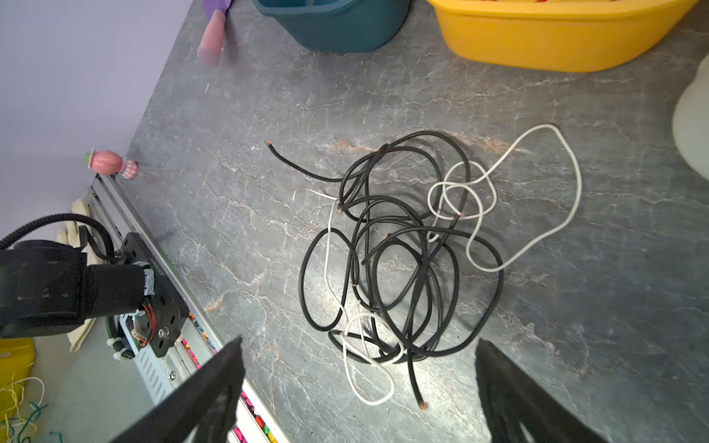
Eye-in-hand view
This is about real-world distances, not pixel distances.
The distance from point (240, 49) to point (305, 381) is 41.1 cm.
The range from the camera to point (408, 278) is 20.4 cm.
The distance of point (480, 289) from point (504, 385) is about 11.3 cm.
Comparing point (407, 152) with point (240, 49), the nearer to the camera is point (407, 152).
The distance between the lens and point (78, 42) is 40.6 cm.
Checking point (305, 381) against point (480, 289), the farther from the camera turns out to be point (305, 381).
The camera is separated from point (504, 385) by 7.6 cm.
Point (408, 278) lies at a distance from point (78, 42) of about 62.3 cm.
